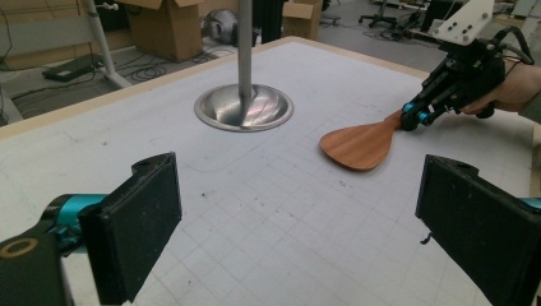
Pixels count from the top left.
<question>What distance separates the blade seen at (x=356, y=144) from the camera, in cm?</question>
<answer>34.4 centimetres</answer>
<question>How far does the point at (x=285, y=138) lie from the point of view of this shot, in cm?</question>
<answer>36.4 centimetres</answer>
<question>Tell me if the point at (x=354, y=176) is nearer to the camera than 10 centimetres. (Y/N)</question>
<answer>N</answer>
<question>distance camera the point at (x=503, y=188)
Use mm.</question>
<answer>311 millimetres</answer>
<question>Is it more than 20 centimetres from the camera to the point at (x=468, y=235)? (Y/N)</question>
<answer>N</answer>
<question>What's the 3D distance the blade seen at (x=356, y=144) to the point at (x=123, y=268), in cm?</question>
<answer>31.6 centimetres</answer>
